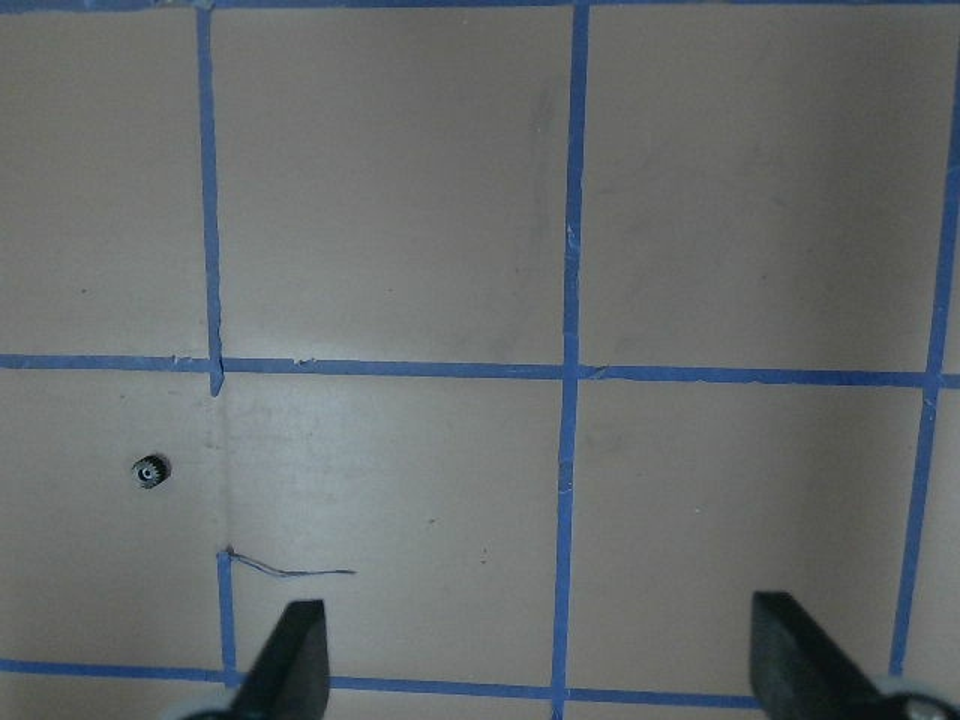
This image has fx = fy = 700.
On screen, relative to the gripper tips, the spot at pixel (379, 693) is lower.
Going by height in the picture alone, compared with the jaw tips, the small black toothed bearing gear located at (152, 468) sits higher.
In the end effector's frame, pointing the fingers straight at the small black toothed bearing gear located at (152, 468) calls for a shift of 24.8 cm left and 5.7 cm down.
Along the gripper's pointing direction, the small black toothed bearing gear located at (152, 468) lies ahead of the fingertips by 33.1 cm.
